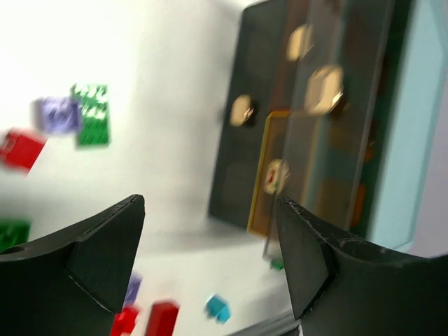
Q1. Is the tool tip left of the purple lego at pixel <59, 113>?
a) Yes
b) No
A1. b) No

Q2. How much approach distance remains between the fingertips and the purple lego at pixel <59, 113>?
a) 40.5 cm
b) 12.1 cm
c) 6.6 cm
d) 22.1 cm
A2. b) 12.1 cm

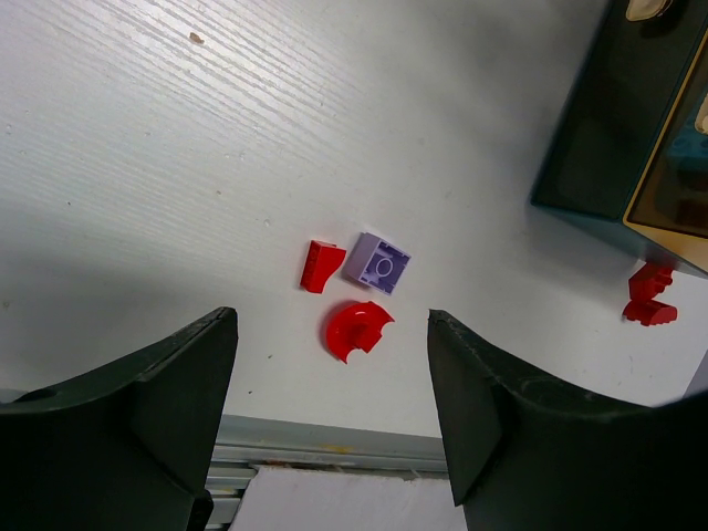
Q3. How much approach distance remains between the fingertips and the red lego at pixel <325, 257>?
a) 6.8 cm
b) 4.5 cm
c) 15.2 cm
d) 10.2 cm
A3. d) 10.2 cm

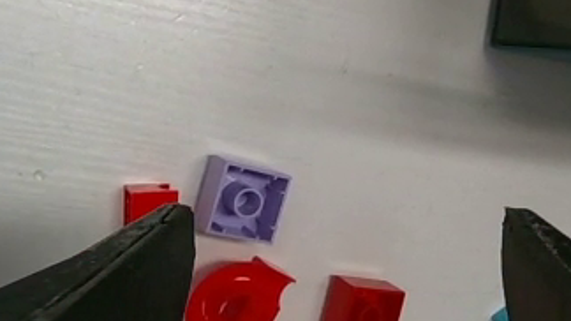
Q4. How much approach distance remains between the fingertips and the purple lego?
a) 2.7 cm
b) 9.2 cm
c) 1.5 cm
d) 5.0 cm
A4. b) 9.2 cm

